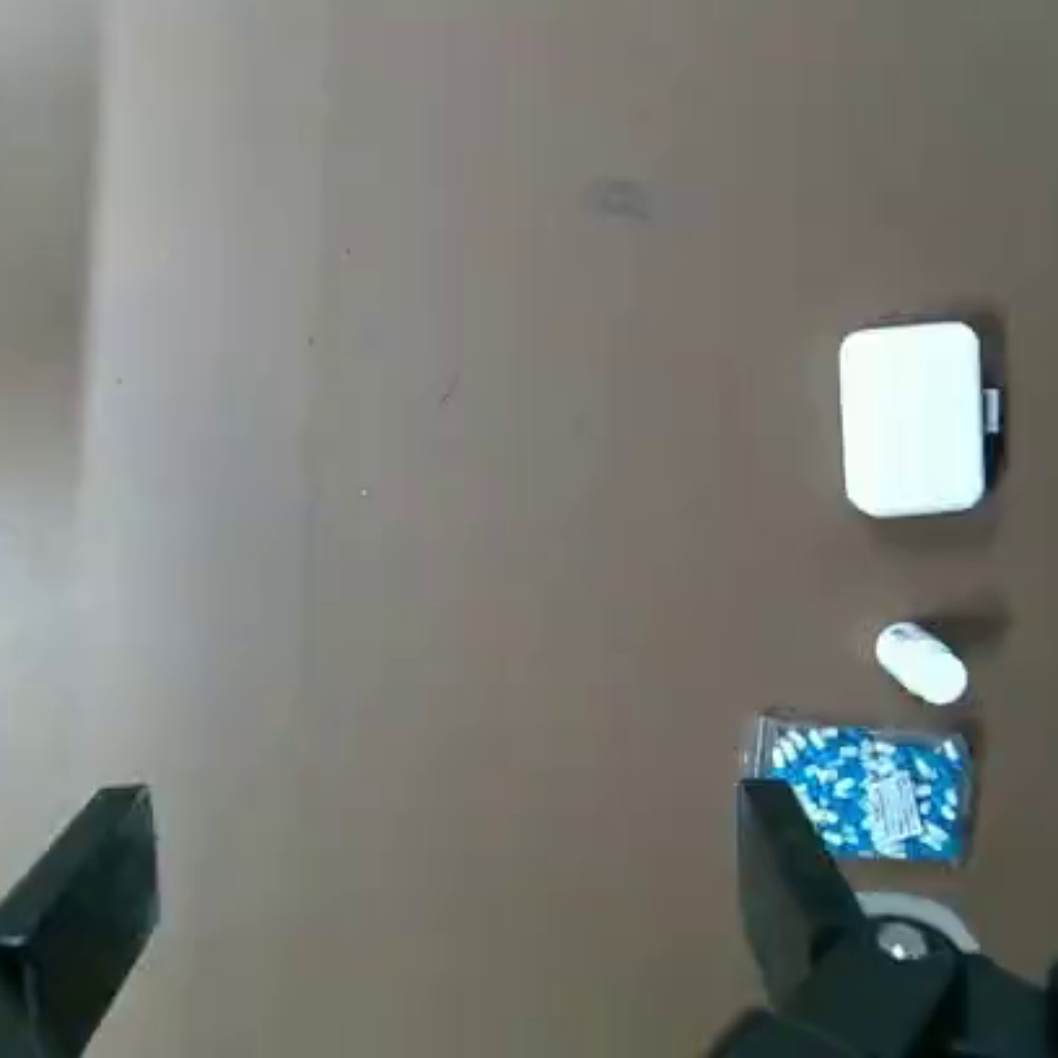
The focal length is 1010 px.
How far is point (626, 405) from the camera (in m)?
0.60
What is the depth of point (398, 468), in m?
0.60
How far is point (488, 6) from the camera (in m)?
0.57
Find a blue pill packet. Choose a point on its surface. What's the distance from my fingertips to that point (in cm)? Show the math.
Where the fingertips would meet: pixel (454, 791), depth: about 15.6 cm
Blue pill packet: pixel (882, 792), depth: about 62.0 cm
Forward = object depth - fingertip depth = 62.0 - 15.6 = 46.4 cm
Right of the fingertips: about 24.1 cm
Down from the fingertips: about 16.4 cm
Total distance = sqrt(forward^2 + right^2 + down^2) = sqrt(46.4^2 + 24.1^2 + 16.4^2) = 54.8 cm
